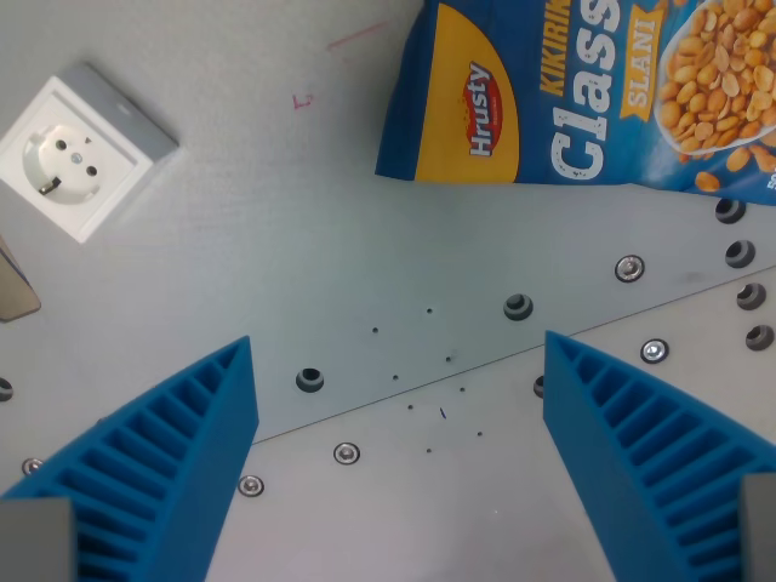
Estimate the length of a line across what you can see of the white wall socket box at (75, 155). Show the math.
True size: about 7.3 cm
Endpoints: (33, 204), (125, 99)
Apparent size = sqrt((125 - 33)^2 + (204 - 99)^2) = 140 px
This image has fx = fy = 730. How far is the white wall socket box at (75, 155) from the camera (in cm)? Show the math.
Distance = focal length * true size / apparent size = 730 * 7.3 / 140 = 38.1 cm
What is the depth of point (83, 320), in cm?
45.3
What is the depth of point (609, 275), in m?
0.449
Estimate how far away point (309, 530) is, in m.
0.519
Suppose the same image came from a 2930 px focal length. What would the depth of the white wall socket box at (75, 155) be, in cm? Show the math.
Distance = focal length * true size / apparent size = 2930 * 7.3 / 140 = 152.8 cm
